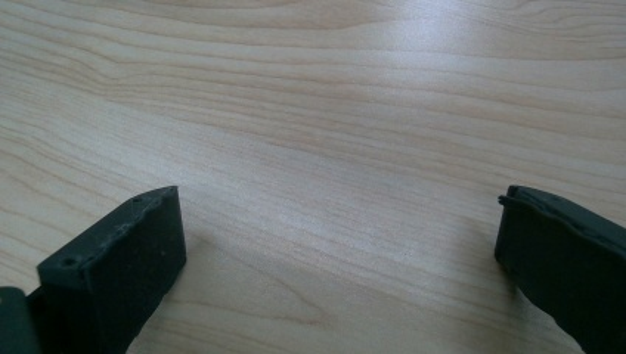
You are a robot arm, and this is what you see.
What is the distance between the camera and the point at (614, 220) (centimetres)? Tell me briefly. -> The point at (614, 220) is at a depth of 10.0 cm.
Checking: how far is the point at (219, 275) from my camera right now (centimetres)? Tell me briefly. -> The point at (219, 275) sits 9.4 cm from the camera.
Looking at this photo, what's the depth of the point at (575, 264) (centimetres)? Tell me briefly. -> The point at (575, 264) lies at roughly 6.2 cm from the camera.
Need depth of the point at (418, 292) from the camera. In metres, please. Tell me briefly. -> From the viewpoint of this photo, the point at (418, 292) is 0.091 m away.
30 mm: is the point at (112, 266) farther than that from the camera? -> Yes
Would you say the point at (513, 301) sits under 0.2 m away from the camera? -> Yes
